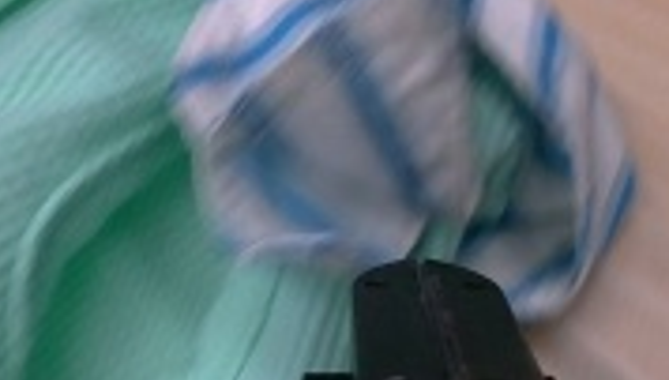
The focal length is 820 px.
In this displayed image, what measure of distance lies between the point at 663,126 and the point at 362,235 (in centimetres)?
6.5

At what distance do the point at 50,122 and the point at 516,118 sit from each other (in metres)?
0.068

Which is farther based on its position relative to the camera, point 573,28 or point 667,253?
point 573,28

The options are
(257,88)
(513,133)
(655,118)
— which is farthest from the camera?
(655,118)

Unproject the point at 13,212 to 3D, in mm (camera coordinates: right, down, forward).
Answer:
(-44, 3, 111)

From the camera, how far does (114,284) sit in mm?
117

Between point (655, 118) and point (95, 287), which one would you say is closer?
point (95, 287)

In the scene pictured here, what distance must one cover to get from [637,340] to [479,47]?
0.052 m

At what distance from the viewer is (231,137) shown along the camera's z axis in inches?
4.15

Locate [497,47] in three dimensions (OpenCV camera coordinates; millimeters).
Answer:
(24, -20, 121)

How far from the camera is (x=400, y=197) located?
112 mm

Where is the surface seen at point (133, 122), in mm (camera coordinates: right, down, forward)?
(-30, -10, 126)

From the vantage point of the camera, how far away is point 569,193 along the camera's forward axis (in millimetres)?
118

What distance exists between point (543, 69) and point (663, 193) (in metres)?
0.037

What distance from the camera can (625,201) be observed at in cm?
13.2

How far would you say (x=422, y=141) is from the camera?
0.352 ft

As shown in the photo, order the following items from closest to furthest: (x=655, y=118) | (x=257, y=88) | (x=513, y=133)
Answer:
(x=257, y=88)
(x=513, y=133)
(x=655, y=118)

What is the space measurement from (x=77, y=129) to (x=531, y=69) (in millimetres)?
67

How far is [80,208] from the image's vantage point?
11.7cm

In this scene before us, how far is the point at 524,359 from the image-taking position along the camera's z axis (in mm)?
77

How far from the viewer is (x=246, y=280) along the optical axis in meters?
0.114

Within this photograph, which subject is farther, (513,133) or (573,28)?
(573,28)
